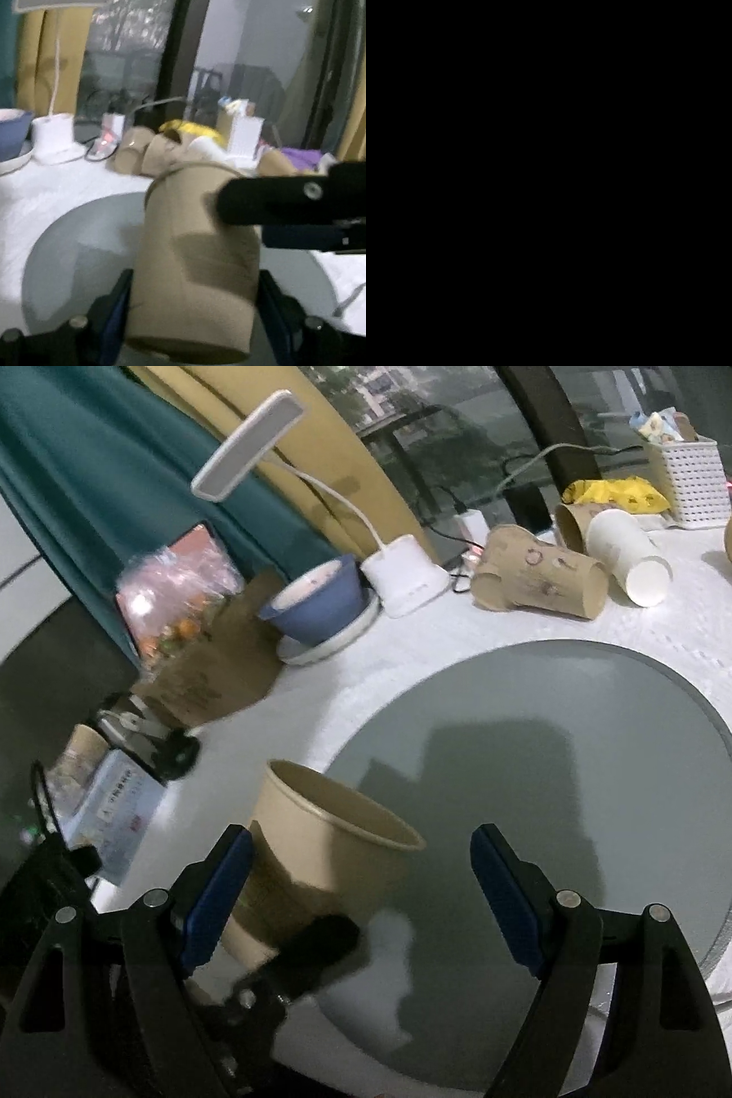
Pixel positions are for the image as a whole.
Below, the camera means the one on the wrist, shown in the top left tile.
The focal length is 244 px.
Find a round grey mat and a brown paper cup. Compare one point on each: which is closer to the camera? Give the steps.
Round grey mat: at (69, 259), depth: about 19.7 cm
Brown paper cup: at (196, 259), depth: about 9.2 cm
Compare the depths: 9.2 < 19.7
Closer: brown paper cup
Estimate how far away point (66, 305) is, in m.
0.153
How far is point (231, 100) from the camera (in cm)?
59.5
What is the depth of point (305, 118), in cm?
113.4
